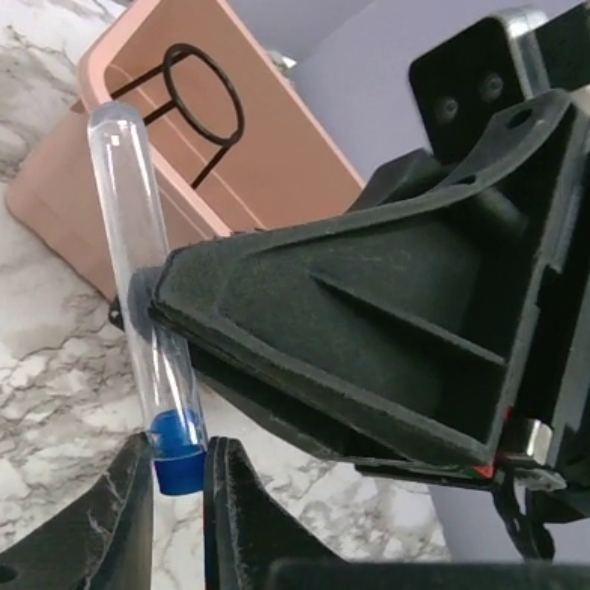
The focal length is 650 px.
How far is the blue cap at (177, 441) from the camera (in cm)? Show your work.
Actual size ≈ 1.7 cm
Opposite edges: (174, 411), (184, 494)
Size in the image = √((184 − 174)² + (494 − 411)²) = 84 px
Depth = focal length × actual size / size in the image = 650 × 1.7 / 84 = 13.2 cm
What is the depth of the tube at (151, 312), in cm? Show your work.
Actual size ≈ 8.2 cm
Opposite edges: (110, 102), (187, 492)
Size in the image = √((187 − 110)² + (492 − 102)²) = 398 px
Depth = focal length × actual size / size in the image = 650 × 8.2 / 398 = 13.4 cm
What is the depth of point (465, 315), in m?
0.159
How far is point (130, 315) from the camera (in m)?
0.137
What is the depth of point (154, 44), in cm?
49.6
